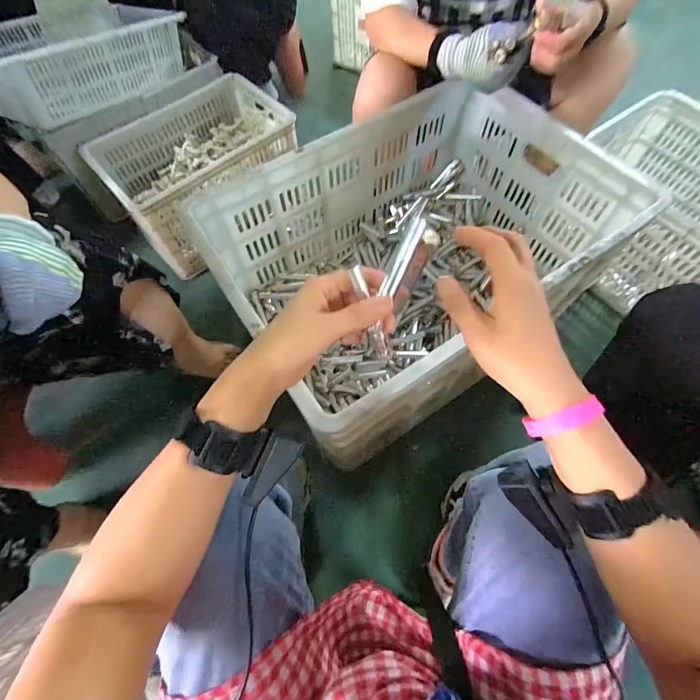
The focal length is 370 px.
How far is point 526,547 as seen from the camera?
1.110 ft

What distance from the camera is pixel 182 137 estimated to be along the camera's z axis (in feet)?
3.322

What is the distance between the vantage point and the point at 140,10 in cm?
105.5

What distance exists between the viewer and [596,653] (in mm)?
308

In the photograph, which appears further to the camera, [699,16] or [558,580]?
[699,16]

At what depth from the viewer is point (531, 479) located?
0.944ft

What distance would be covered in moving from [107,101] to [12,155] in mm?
408

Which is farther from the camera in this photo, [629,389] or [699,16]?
[699,16]

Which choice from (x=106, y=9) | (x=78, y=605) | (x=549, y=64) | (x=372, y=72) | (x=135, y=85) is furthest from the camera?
(x=106, y=9)

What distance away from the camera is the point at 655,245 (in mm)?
792

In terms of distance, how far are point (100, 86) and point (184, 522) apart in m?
1.035

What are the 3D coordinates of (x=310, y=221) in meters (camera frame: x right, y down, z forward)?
(-0.086, -0.277, 0.792)

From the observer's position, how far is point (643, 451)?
0.554 metres

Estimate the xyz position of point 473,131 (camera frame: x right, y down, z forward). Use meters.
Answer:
(0.270, -0.479, 0.808)

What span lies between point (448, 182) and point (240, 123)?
2.094ft

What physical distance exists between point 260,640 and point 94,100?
111.4 cm

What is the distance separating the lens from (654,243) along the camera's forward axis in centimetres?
79.2

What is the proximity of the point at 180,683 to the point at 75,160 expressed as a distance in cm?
110.4

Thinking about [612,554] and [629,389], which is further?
[629,389]

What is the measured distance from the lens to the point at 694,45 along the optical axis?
1.300 metres

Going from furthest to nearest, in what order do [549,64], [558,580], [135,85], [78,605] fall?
[135,85] → [549,64] → [558,580] → [78,605]

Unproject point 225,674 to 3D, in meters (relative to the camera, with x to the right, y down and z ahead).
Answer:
(-0.104, 0.271, 0.308)

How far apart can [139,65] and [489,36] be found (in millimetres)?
821
